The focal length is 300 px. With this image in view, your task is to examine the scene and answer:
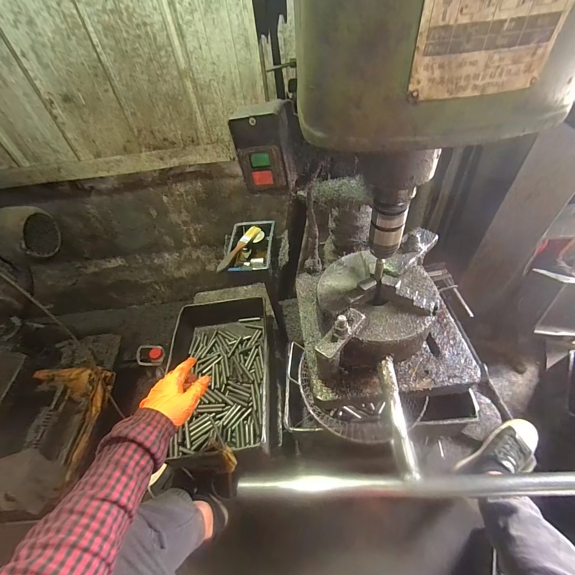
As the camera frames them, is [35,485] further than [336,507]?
No

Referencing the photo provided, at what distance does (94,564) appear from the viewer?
1.117 ft

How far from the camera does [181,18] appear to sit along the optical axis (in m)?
0.869

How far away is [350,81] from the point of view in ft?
0.665

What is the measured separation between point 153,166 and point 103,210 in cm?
39.6

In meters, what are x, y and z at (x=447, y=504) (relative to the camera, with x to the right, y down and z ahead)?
(0.565, 0.767, 1.047)

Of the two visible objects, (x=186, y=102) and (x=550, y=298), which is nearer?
(x=186, y=102)

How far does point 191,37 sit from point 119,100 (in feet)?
1.094

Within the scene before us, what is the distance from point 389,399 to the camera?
1.379ft

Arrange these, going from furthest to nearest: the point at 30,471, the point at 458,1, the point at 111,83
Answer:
the point at 111,83
the point at 30,471
the point at 458,1

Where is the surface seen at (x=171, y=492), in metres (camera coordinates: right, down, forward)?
(-0.270, 0.476, 0.687)

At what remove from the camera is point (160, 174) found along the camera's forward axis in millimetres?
1294

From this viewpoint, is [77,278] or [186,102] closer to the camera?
[186,102]

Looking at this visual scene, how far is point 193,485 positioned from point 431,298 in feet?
2.602

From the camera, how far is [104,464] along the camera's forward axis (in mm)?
415

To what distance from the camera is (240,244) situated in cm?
65.5

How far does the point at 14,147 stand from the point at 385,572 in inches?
82.24

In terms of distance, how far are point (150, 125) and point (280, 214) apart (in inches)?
24.50

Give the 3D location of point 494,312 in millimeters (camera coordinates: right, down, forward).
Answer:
(1001, 122, 1430)

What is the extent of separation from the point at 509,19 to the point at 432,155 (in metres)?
0.126

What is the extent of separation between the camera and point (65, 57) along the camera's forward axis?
3.072 ft

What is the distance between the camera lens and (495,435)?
80.4cm

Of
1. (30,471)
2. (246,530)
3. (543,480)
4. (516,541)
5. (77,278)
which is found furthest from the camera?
(77,278)
